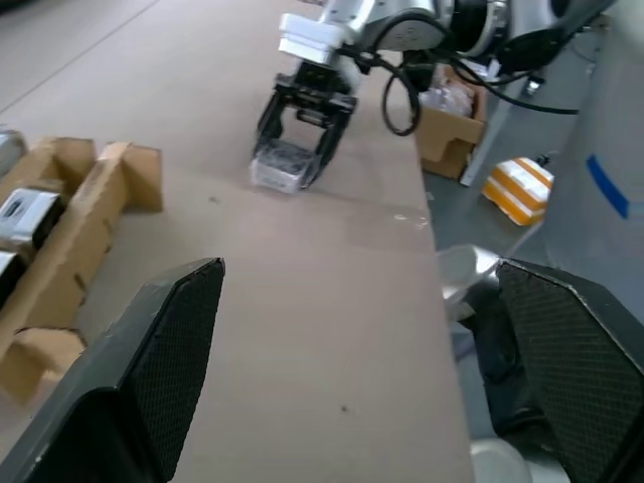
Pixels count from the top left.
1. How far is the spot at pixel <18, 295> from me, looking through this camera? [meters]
0.180 m
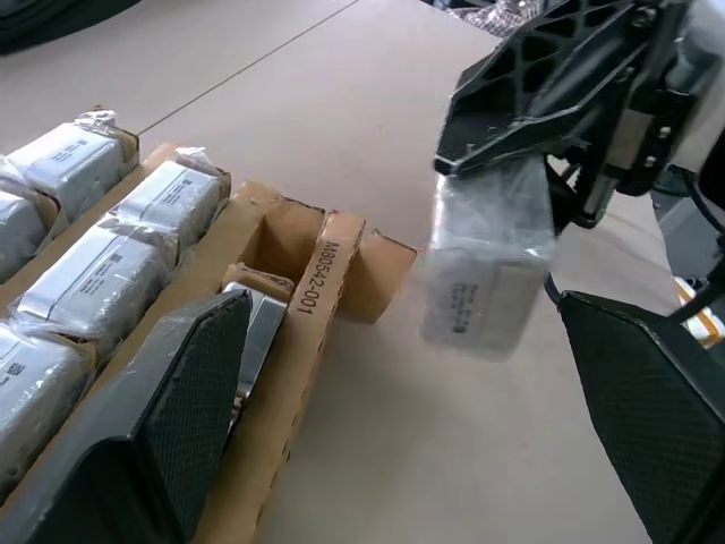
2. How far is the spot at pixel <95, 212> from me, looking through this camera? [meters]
0.173 m
